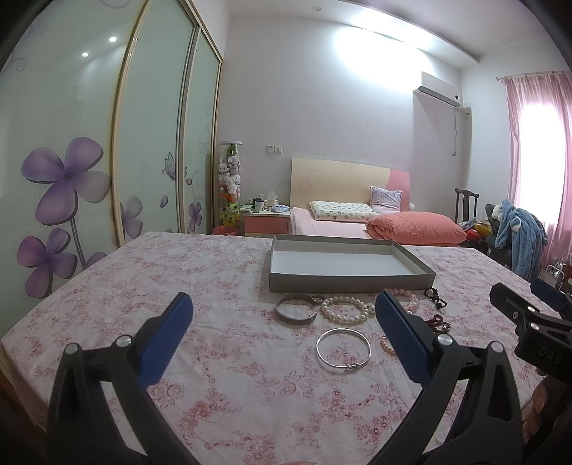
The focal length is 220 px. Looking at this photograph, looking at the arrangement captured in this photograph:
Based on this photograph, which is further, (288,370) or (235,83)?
(235,83)

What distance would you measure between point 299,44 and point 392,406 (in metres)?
3.05

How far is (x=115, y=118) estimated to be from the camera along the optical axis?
637mm

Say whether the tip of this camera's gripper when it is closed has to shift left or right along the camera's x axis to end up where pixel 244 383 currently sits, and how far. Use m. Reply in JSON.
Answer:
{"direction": "left", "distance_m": 0.041}

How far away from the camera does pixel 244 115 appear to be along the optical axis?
2.20 metres

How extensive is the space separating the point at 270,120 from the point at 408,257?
2.25m

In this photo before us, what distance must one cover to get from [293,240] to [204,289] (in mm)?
266

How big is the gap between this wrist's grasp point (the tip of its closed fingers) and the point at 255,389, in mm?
131

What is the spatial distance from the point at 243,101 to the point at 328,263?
7.748ft

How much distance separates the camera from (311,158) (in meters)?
2.37

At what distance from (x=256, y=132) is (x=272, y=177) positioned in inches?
22.02

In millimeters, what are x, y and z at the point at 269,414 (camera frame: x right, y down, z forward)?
(-15, 164, 149)

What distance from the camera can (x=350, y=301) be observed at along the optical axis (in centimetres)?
33.3

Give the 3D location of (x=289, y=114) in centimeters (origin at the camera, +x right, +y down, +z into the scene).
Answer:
(4.1, -133.9, 221.7)

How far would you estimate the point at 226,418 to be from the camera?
5.44 inches

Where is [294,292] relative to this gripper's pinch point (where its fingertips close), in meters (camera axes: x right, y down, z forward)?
(0.015, 0.063, 0.228)

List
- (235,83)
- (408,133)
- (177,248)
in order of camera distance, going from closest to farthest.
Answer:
(177,248) < (235,83) < (408,133)

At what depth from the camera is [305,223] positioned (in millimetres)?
1917

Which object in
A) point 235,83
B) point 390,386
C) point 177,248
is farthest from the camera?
point 235,83

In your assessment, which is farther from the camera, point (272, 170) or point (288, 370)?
point (272, 170)

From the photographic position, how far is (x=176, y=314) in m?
0.09

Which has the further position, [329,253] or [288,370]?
[329,253]

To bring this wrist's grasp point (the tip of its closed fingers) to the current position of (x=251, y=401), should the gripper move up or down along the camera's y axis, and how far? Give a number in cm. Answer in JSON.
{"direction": "down", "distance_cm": 12.4}

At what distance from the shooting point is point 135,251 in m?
0.46

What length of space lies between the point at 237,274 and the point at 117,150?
847 millimetres

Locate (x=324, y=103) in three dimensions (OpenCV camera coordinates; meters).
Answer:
(0.444, -1.488, 2.187)

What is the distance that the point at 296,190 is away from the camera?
238.7 centimetres
